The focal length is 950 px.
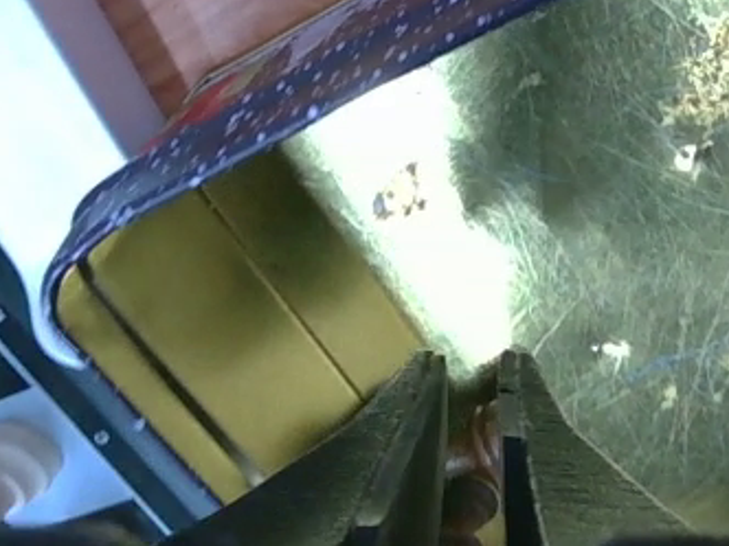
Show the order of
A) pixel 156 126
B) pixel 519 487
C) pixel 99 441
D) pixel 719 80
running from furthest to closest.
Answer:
1. pixel 99 441
2. pixel 156 126
3. pixel 719 80
4. pixel 519 487

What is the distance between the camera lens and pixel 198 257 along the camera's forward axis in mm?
154

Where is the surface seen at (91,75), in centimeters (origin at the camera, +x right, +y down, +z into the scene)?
(-4.2, -3.1, 15.4)

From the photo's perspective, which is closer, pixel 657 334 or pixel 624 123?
pixel 624 123

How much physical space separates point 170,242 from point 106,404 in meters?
0.052

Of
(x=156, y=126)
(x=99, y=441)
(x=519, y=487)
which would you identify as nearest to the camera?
(x=519, y=487)

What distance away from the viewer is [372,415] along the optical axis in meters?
0.115

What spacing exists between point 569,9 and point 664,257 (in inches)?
1.94

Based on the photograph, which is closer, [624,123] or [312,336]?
[624,123]

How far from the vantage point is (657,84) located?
0.149 m

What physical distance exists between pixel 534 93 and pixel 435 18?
5.3 centimetres

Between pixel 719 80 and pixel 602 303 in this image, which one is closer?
pixel 719 80

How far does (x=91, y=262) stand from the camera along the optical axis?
13.2 cm

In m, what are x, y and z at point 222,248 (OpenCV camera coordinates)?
(-0.022, -0.004, 0.159)

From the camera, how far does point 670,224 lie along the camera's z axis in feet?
0.534

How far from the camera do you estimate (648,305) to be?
0.173 metres

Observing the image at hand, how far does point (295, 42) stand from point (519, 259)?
0.184ft

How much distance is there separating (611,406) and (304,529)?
11.8cm

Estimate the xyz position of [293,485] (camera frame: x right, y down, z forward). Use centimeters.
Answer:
(-0.6, 2.1, 9.4)

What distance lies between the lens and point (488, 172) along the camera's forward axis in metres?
0.163

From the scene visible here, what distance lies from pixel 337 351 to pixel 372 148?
0.040 metres

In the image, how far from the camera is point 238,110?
125 millimetres

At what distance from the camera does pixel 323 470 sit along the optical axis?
9.8 cm
